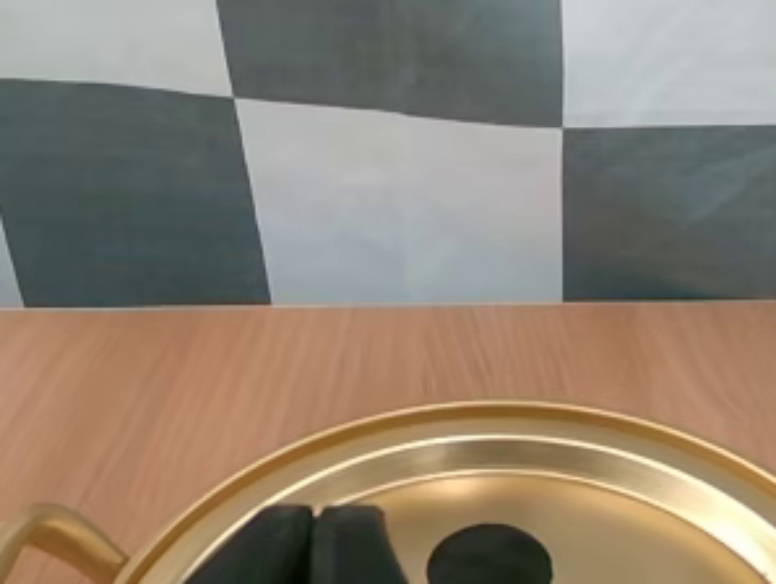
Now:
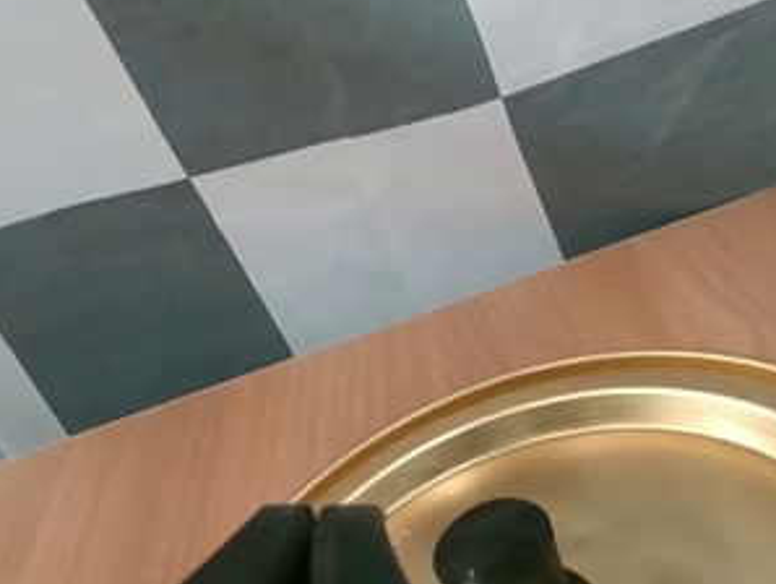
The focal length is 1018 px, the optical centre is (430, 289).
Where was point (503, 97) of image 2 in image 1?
[565, 128]
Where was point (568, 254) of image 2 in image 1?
[570, 296]
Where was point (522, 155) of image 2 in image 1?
[561, 187]
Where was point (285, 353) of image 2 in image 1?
[265, 297]
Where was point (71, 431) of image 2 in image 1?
[30, 301]
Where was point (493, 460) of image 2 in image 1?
[483, 478]
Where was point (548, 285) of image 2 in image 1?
[543, 319]
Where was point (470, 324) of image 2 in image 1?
[459, 331]
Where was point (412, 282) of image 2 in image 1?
[412, 271]
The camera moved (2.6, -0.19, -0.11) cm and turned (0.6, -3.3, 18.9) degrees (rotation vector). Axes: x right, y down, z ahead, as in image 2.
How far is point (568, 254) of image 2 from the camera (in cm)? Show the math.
Same point in image 1: (570, 296)
Lens distortion: small
With the camera's turn undone = (570, 296) rotated by (-0.6, 3.3, -18.9) degrees = (626, 251)
Parallax in x = 626 - 568 = 58 px
Pixels from centre = 626 - 430 = 196 px
Depth = (focal length * move right - pixels from centre * move ahead) / parallax = (1018 * 2.6 - 196 * (-0.11)) / 58 = (2646.8 - (-21.56)) / 58 = 2668.36 / 58 = 46.0 cm
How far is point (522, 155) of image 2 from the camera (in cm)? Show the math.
Same point in image 1: (561, 187)
Lens distortion: small
With the camera's turn undone = (561, 187) rotated by (-0.6, 3.3, -18.9) degrees = (581, 150)
Parallax in x = 581 - 522 = 59 px
Pixels from centre = 581 - 430 = 151 px
Depth = (focal length * move right - pixels from centre * move ahead) / parallax = (1018 * 2.6 - 151 * (-0.11)) / 59 = (2646.8 - (-16.61)) / 59 = 2663.41 / 59 = 45.1 cm
